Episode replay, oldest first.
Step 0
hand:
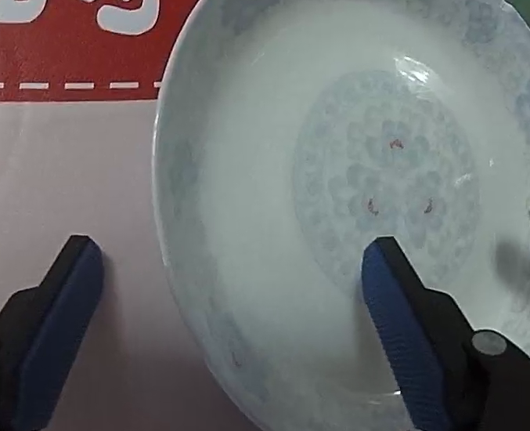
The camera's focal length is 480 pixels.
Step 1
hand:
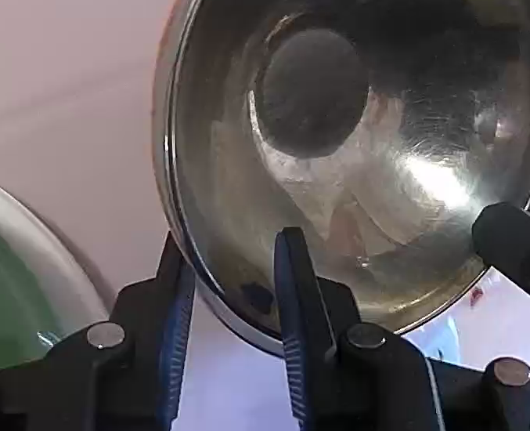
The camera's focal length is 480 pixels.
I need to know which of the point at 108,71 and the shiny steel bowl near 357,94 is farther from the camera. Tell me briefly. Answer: The point at 108,71 is deeper.
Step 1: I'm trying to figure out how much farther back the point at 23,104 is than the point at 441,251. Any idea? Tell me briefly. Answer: The point at 23,104 is 6.5 cm farther back.
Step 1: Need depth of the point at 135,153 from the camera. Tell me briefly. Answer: I'd say 23.2 cm.
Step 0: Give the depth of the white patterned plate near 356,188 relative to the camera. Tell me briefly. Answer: Somewhere near 15.8 cm.
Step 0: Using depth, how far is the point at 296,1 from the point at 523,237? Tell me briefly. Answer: Roughly 13.2 cm in a straight line.
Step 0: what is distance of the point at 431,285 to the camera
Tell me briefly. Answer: Maybe 16.7 cm.
